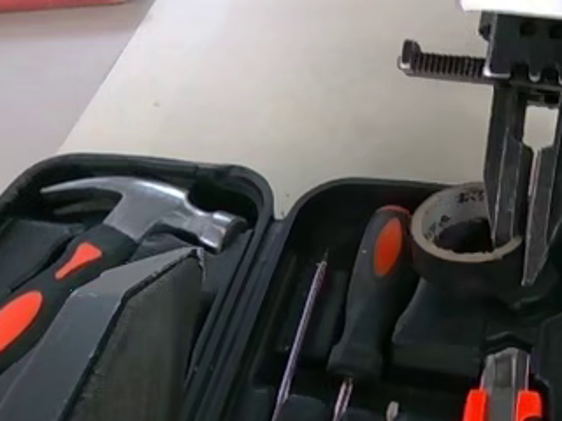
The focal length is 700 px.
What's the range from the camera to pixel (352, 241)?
31.3 cm

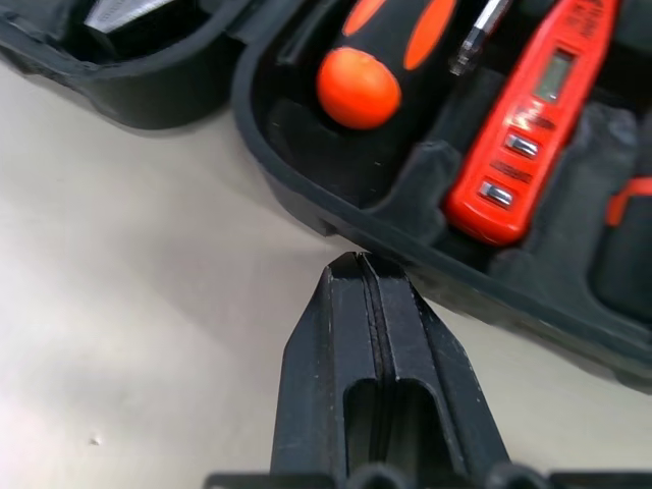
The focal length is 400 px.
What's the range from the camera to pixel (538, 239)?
9.5 cm

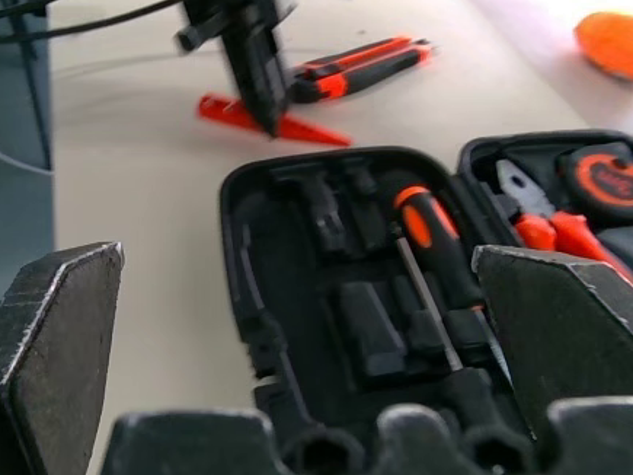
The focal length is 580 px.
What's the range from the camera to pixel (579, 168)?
36.1 cm

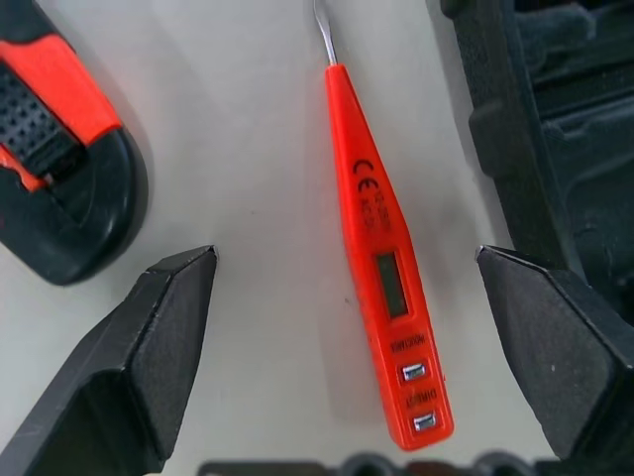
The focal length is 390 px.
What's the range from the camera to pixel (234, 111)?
10.1 cm

